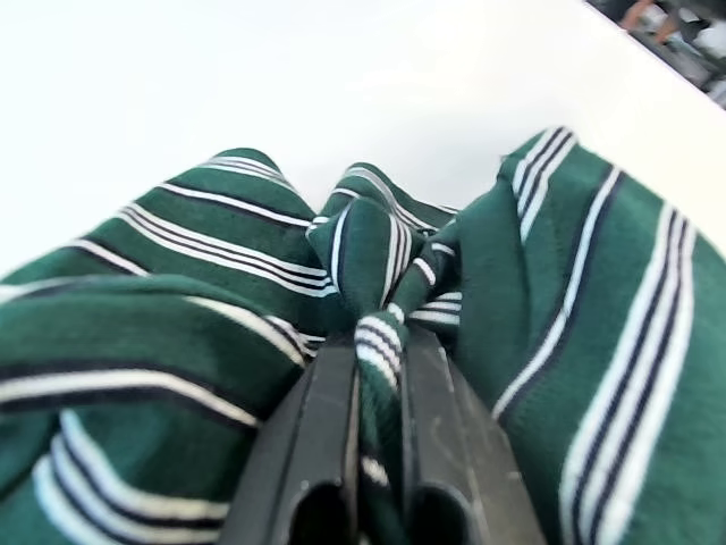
Input: What depth would a depth sensor at the camera report for pixel <383, 427>?
Output: roughly 65mm
Input: Depth-wise, pixel <178, 457> or pixel <391, 279>: which comes first?
Output: pixel <178, 457>
Input: For pixel <700, 396> and pixel <499, 299>, whose distance to the camera is larger?
Output: pixel <499, 299>
Input: What's the depth to pixel <152, 503>?
Output: roughly 61mm
Input: Could you estimate how far pixel <491, 368> is from the camera?
Output: roughly 80mm
